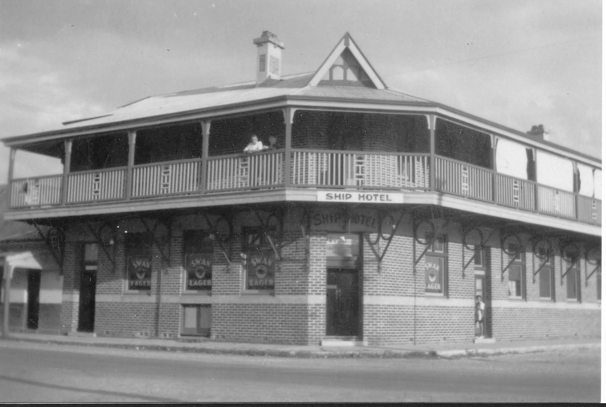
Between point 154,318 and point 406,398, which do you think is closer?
point 406,398

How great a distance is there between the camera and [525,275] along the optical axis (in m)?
21.5

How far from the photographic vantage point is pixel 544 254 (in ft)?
72.2

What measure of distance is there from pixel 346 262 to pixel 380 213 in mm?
1451

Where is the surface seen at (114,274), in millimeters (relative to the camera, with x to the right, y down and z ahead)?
(-5404, 2026, 20422)

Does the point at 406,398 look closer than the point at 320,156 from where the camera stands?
Yes

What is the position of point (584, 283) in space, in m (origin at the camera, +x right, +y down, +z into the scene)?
(9.42, 2.67, 23.81)

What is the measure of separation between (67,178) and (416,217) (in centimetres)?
974

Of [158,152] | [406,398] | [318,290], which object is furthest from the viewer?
[158,152]

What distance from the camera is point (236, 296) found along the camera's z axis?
59.7 ft

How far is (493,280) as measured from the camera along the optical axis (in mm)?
20438

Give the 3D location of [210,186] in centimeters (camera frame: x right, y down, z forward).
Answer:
(-232, -43, 1792)

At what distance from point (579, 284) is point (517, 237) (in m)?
4.39

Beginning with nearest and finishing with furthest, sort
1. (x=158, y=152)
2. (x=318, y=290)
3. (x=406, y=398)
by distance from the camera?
(x=406, y=398) → (x=318, y=290) → (x=158, y=152)

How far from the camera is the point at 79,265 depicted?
2136 cm

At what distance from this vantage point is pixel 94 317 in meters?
20.8

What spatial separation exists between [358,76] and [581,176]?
8.25 meters

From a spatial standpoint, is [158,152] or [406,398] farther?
[158,152]

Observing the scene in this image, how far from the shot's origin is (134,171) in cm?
1905

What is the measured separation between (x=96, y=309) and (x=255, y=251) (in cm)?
557

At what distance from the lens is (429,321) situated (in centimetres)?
1833

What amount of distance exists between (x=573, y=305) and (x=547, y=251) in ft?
8.39

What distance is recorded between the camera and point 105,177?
1948cm
